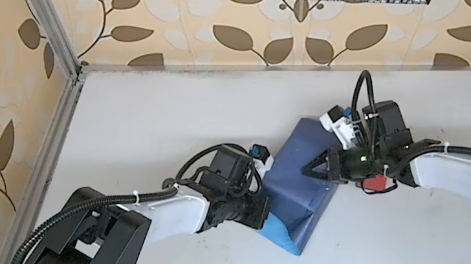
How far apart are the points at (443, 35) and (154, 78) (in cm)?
73.7
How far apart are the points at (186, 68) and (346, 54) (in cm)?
41.7
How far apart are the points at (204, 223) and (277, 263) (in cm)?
27.9
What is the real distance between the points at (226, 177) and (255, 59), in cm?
54.3
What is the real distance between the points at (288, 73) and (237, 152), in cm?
51.0
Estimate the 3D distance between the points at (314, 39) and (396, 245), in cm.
53.8
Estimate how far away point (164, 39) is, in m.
1.191
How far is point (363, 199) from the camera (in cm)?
98.4
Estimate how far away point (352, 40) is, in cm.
119.8
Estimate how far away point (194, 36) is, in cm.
118.8
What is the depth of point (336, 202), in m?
0.984
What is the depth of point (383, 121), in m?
0.804
